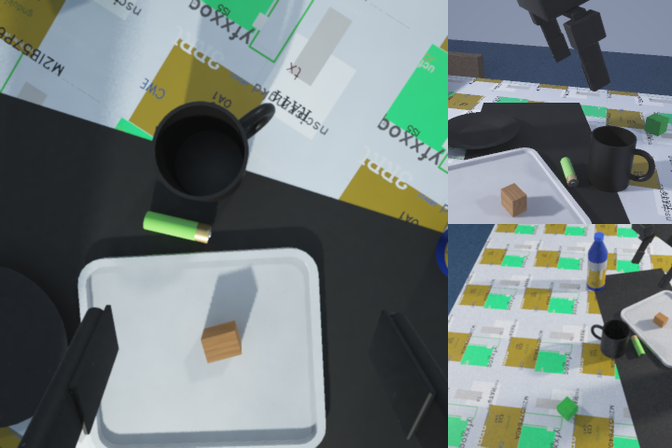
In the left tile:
Prompt: For this image, determine the depth of the battery at (x=177, y=227). Use meters.
Response: Maybe 0.325 m.

Prompt: From the camera, how far is the mug at (x=205, y=149)? Use meters.
Response: Around 0.335 m.

Prompt: Guess how far the spot at pixel (x=244, y=81) is from the lens. Use meters.
Response: Around 0.334 m.

Prompt: depth of the tray at (x=174, y=368)
Use meters.
Response: The depth is 0.348 m.

Prompt: Could you estimate how far the block at (x=220, y=342) is from the camera? Use meters.
Response: It's 0.315 m away.

